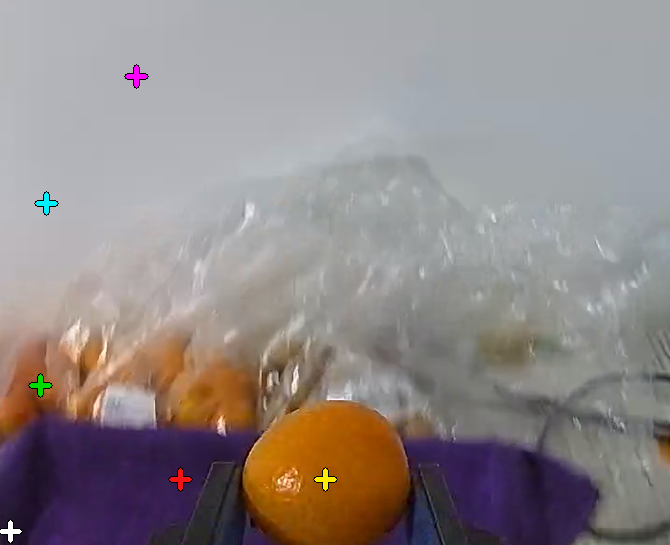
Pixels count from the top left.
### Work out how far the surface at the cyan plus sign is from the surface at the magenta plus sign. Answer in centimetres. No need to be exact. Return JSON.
{"value_cm": 14}

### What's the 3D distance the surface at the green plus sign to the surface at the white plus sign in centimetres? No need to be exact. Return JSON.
{"value_cm": 15}

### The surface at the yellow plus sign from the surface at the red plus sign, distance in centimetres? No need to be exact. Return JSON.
{"value_cm": 28}

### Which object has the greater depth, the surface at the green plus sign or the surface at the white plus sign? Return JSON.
{"value": "surface at the green plus sign"}

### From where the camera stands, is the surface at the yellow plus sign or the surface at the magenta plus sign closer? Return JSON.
{"value": "surface at the yellow plus sign"}

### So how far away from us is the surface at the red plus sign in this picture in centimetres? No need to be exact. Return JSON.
{"value_cm": 34}

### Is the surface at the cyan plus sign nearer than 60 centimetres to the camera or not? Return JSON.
{"value": true}

